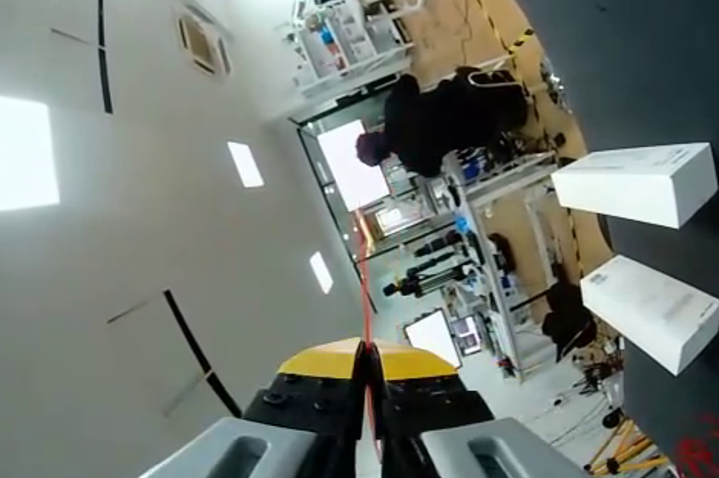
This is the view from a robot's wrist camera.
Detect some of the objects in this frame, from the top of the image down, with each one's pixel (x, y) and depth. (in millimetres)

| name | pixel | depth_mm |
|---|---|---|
| computer monitor | [359, 184] | 2372 |
| computer monitor | [431, 333] | 2453 |

